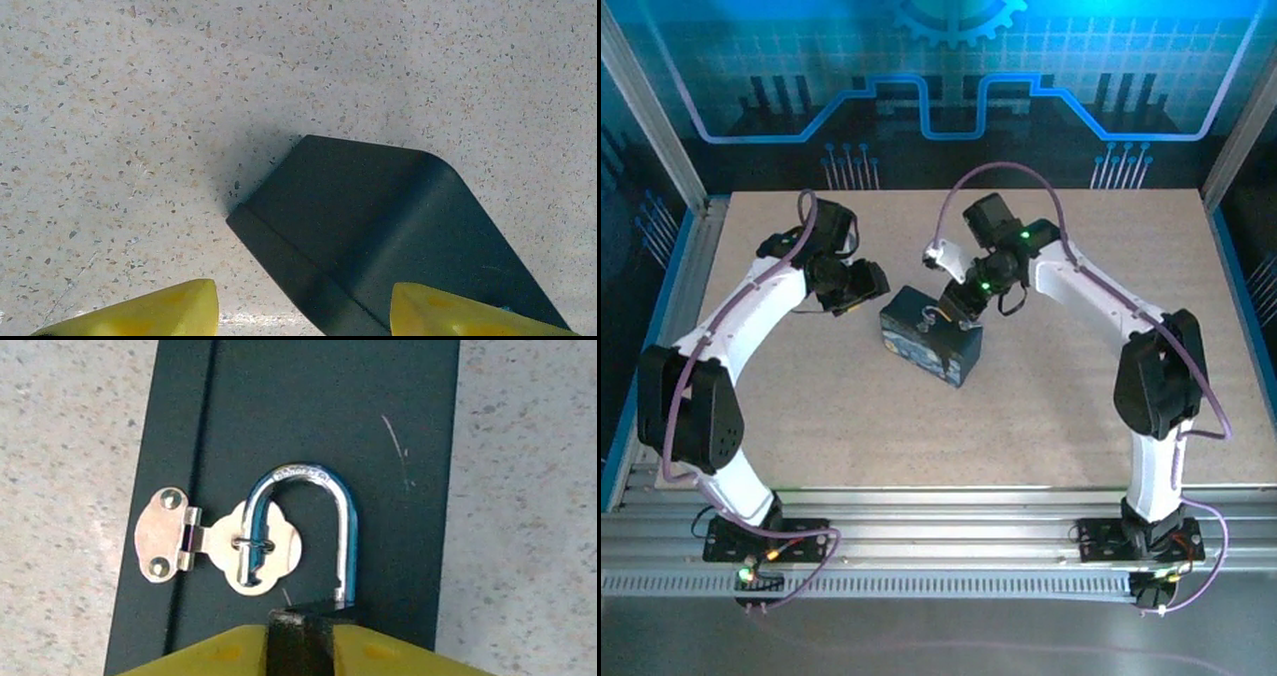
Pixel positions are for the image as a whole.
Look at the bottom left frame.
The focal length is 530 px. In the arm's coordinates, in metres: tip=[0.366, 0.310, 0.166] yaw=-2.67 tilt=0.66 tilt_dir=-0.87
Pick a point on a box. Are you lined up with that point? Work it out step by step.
Box: pixel (318, 357)
Where the gripper would land if it went straight down: (300, 652)
Offset right in the picture ≈ 0.001 m
Offset up in the picture ≈ 0.065 m
Picture right, in the arm's axes = (cos(yaw), sin(yaw)) = (cos(-2.67), sin(-2.67)) = (-0.891, -0.454)
Picture up, in the arm's axes = (-sin(yaw), cos(yaw)) = (0.454, -0.891)
Move = offset right * picture right + offset up * picture up = 0.001 * (-0.891, -0.454) + 0.065 * (0.454, -0.891) = (0.029, -0.058) m
New position = tip + move = (0.366, 0.310) + (0.029, -0.058) = (0.395, 0.252) m
Length of the move = sqrt(0.029^2 + (-0.058)^2) = 0.065 m
Lined up (within 0.02 m)? 0.065 >= 0.02, so no
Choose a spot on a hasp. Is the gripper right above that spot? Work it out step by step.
Hasp: pixel (203, 539)
Where the gripper would land if it went straight down: (300, 652)
Offset right in the picture ≈ -0.028 m
Offset up in the picture ≈ 0.021 m
Picture right, in the arm's axes = (cos(yaw), sin(yaw)) = (cos(-2.67), sin(-2.67)) = (-0.891, -0.454)
Picture up, in the arm's axes = (-sin(yaw), cos(yaw)) = (0.454, -0.891)
Move = offset right * picture right + offset up * picture up = -0.028 * (-0.891, -0.454) + 0.021 * (0.454, -0.891) = (0.034, -0.006) m
New position = tip + move = (0.366, 0.310) + (0.034, -0.006) = (0.400, 0.304) m
Length of the move = sqrt(0.034^2 + (-0.006)^2) = 0.035 m
Lined up (within 0.02 m)? 0.035 >= 0.02, so no
